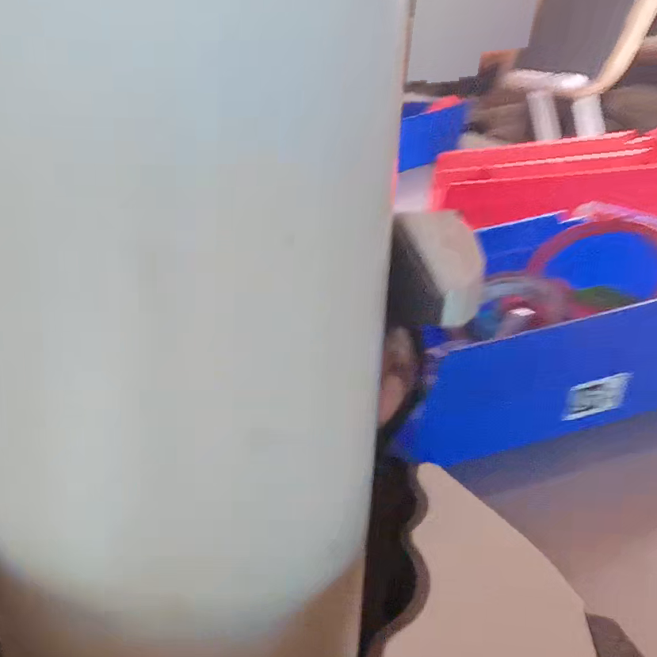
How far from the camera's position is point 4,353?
0.080 metres

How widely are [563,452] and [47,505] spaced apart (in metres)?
0.491

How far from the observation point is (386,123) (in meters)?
0.094

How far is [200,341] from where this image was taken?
7.9 cm

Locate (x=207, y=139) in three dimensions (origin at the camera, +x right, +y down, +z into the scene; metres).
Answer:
(-0.014, -0.020, 0.078)

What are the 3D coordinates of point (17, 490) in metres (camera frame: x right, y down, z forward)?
(-0.044, 0.022, 0.082)

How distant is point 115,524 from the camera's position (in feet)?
0.261

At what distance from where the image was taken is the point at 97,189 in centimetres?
7.6

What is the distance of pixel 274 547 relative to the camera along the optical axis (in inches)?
3.42

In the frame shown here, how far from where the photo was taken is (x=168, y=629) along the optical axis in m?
0.082

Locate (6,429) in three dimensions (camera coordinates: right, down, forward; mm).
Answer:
(-44, 13, 81)

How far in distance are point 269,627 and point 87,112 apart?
0.071 m

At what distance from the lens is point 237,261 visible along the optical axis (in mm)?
80

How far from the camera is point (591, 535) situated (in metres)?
0.429
